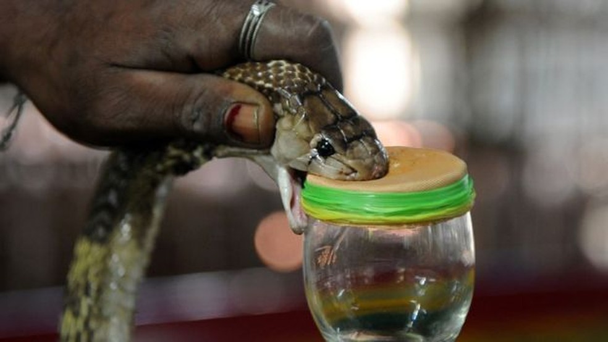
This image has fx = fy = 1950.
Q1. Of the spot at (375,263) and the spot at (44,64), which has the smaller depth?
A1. The spot at (375,263).

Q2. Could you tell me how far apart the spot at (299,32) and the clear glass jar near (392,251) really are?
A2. Around 112 millimeters.

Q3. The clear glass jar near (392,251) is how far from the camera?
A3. Around 725 millimeters.

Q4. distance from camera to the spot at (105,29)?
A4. Around 826 millimeters.

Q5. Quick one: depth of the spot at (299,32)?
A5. Around 787 millimeters.

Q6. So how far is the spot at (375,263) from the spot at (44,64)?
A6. Around 204 millimeters.

